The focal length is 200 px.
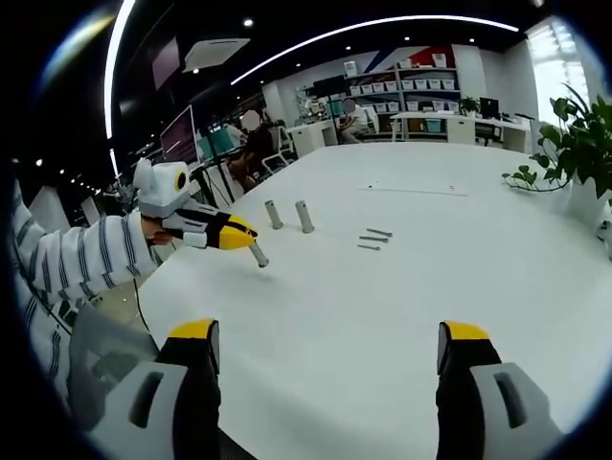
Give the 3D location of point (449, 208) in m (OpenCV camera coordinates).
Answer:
(0.294, -0.047, 0.343)

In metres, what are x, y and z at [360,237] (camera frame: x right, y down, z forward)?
(0.097, 0.013, 0.352)

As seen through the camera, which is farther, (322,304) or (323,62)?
(323,62)

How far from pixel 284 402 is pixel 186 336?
153 mm

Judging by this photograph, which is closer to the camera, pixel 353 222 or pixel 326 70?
pixel 353 222

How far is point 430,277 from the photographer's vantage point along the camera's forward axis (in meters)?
0.234

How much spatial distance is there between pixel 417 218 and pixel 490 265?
0.573ft

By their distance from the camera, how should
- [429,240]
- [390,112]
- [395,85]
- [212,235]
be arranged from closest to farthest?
[212,235]
[429,240]
[395,85]
[390,112]

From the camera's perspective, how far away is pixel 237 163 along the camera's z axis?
2.156 metres

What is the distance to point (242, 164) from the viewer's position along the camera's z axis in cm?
216.0

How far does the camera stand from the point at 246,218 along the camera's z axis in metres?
0.567

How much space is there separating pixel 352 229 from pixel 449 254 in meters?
0.185

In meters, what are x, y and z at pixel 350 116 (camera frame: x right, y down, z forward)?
(0.868, -2.336, 3.642)

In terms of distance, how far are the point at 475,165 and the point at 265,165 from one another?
207.3 cm

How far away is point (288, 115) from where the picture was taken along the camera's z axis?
213.62 inches

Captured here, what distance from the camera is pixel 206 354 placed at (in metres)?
0.070

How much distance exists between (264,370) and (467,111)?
11.195ft

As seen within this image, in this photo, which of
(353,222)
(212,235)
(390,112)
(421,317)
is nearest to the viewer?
(421,317)

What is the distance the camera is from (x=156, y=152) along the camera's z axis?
4.039 meters

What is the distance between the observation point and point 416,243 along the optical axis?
29.6 cm

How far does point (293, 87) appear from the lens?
5.054 m

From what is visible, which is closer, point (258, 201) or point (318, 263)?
point (318, 263)

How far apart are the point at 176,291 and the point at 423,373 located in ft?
1.500
